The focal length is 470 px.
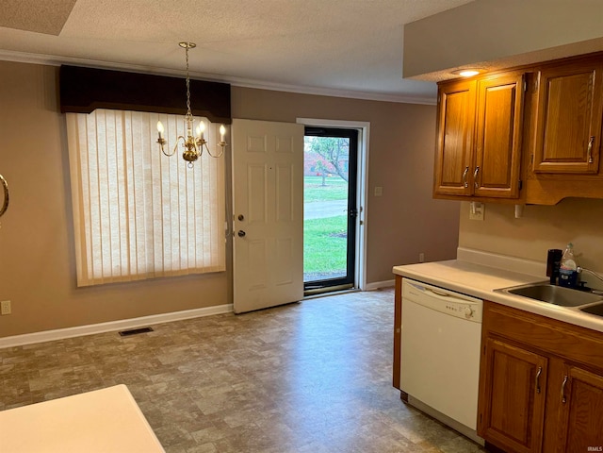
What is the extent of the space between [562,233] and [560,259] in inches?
6.9

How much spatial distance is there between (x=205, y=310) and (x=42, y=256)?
162cm

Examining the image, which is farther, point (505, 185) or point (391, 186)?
point (391, 186)

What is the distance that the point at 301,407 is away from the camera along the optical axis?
306 cm

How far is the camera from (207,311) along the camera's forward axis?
4938 mm

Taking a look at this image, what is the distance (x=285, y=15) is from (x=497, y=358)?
2.27m

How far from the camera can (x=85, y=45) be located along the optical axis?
3.55 meters

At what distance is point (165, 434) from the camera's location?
274 cm

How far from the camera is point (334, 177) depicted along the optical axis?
19.3 feet

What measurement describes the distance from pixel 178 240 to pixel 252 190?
36.5 inches

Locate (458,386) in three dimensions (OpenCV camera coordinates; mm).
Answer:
(891, 907, 2676)

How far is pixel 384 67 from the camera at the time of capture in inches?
166

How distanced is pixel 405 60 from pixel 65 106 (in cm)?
284

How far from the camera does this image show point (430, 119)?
6.28 m

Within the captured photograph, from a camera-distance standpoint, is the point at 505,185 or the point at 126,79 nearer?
the point at 505,185

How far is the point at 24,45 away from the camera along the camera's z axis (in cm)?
358

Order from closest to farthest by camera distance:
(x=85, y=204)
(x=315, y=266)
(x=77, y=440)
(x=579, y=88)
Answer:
(x=77, y=440), (x=579, y=88), (x=85, y=204), (x=315, y=266)

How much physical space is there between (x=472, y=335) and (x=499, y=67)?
1.50 m

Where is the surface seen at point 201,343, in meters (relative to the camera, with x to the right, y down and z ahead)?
(-0.89, 1.03, 4.16)

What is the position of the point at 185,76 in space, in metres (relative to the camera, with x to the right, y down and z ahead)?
(-1.12, -1.44, 4.54)

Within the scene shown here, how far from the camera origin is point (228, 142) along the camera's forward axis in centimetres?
482

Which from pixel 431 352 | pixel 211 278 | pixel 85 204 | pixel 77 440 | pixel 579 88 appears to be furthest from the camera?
pixel 211 278
